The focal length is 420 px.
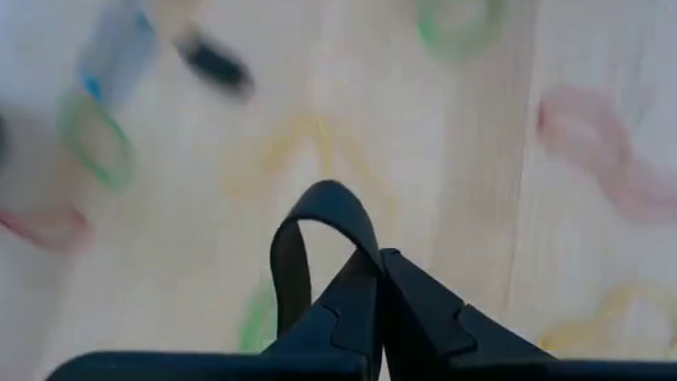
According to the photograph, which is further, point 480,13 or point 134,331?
point 480,13

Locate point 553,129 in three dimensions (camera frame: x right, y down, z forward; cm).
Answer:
(13.3, -3.8, 26.1)

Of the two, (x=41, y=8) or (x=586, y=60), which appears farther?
(x=41, y=8)

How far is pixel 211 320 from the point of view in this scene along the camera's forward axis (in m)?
0.259

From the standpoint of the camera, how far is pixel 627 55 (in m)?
0.266

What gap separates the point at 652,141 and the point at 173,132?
0.308 m

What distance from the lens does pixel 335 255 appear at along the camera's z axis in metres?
0.259

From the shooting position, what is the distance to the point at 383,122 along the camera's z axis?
27.5 centimetres

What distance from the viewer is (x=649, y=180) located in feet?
0.812

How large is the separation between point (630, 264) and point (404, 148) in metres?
0.145

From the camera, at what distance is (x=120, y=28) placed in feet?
1.038

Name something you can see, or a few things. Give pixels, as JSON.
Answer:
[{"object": "black rubber band", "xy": [309, 223]}]

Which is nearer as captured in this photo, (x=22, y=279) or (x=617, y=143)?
(x=617, y=143)

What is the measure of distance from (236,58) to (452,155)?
167mm

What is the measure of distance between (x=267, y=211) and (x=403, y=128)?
104mm

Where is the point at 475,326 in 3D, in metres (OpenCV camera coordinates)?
(0.022, 0.021, 0.066)

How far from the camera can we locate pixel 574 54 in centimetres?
27.0

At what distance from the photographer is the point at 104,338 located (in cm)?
26.4
